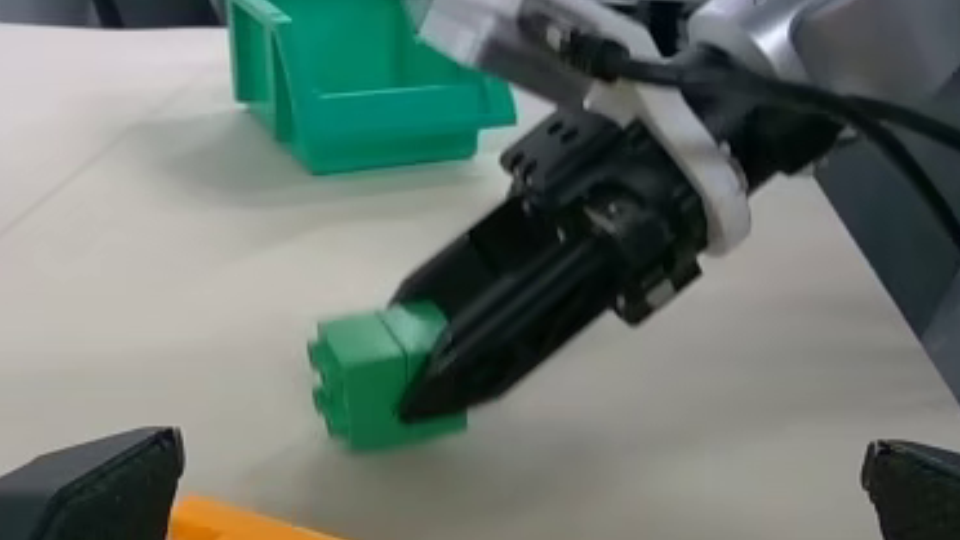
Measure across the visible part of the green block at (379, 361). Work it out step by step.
Physical span ≈ 4.2 cm
Edges: (368, 310), (398, 449)
Apparent span = √((398 − 368)² + (449 − 310)²) = 142 px
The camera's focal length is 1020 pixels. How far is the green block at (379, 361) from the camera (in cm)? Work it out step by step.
Distance = focal length × physical span / apparent span = 1020 × 4.2 / 142 = 30.2 cm
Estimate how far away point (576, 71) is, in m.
0.287
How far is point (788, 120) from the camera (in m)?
0.288
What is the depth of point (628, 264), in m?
0.275
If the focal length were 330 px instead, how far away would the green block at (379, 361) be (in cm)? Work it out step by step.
Distance = focal length × physical span / apparent span = 330 × 4.2 / 142 = 9.8 cm
